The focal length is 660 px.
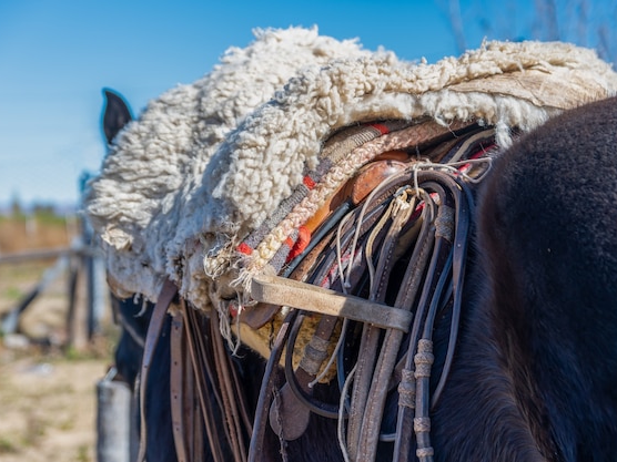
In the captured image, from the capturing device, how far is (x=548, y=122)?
104cm

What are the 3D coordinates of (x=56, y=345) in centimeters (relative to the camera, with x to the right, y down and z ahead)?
(-351, 159, 913)

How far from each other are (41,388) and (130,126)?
6141 millimetres

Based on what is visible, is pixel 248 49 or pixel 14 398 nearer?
pixel 248 49

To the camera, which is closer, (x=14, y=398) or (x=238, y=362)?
(x=238, y=362)

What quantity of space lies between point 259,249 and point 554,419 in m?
0.69

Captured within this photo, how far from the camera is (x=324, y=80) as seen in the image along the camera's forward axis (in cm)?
140

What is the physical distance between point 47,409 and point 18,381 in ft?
5.00

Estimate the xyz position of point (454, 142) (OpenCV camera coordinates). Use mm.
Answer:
(319, -194, 1447)

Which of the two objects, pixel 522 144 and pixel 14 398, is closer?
pixel 522 144

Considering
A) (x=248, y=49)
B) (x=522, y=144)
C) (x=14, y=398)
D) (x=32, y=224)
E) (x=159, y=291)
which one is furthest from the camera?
(x=32, y=224)

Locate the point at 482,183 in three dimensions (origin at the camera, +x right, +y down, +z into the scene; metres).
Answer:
(0.30, -0.08, 1.13)

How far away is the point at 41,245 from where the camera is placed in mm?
20775

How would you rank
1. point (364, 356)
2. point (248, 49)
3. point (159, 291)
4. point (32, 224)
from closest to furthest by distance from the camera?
point (364, 356) → point (159, 291) → point (248, 49) → point (32, 224)

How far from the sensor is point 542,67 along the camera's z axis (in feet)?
4.94

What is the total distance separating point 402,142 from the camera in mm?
1446

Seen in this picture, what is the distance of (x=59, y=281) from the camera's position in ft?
49.5

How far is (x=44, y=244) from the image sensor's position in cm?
2087

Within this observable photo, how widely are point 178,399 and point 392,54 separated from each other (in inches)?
40.6

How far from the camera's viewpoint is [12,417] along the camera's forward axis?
6152 mm

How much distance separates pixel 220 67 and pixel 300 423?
1224 mm

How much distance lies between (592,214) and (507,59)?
710 mm

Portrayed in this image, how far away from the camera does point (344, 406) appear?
125cm
